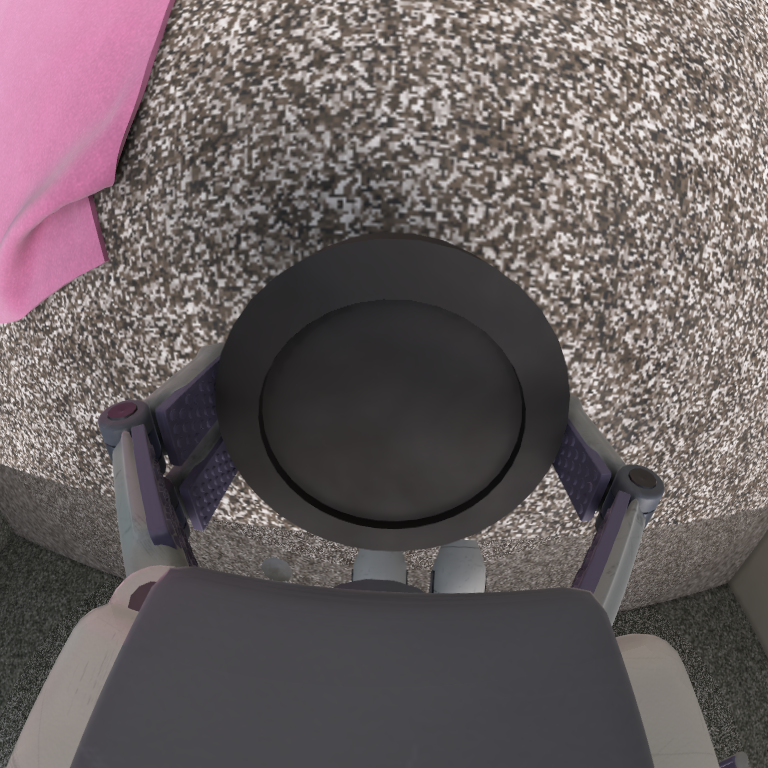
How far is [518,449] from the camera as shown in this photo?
0.373ft

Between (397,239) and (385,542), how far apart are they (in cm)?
10.3

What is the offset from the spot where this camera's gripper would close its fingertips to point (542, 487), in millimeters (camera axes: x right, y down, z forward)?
(103, 59, 104)

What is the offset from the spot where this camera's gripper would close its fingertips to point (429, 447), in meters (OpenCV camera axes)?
(0.011, 0.009, -0.014)

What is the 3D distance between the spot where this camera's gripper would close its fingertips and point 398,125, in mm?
130

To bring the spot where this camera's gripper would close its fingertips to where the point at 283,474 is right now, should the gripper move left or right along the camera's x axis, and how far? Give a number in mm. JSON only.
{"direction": "left", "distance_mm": 36}

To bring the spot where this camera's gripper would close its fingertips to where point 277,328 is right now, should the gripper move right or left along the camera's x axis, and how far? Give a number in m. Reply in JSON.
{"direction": "left", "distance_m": 0.031}

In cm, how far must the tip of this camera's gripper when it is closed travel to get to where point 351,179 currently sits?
11.1

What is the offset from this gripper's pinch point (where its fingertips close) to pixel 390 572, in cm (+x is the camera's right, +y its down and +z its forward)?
(0.9, 33.1, 51.2)

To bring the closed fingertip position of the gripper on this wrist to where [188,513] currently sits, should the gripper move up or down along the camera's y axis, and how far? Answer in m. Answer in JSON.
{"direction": "down", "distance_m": 0.029}

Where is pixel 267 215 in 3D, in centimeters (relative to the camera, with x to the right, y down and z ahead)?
(-5.7, -8.2, 17.0)

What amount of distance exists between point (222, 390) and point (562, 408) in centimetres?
10.3

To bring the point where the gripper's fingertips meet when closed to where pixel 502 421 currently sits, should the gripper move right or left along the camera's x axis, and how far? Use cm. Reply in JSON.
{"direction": "right", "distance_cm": 3.3}

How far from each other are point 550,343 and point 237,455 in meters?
0.10

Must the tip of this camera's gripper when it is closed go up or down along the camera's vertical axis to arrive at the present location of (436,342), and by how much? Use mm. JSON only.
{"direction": "up", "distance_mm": 21}

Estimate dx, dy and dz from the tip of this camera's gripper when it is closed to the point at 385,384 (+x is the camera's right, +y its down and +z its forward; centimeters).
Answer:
(-0.2, -1.0, -2.3)

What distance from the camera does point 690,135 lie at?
0.434ft

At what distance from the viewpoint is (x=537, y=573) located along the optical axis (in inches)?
58.41

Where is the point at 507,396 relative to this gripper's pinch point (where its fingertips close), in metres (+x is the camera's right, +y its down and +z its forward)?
(0.034, -0.007, -0.023)

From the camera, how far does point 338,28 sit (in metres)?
0.13
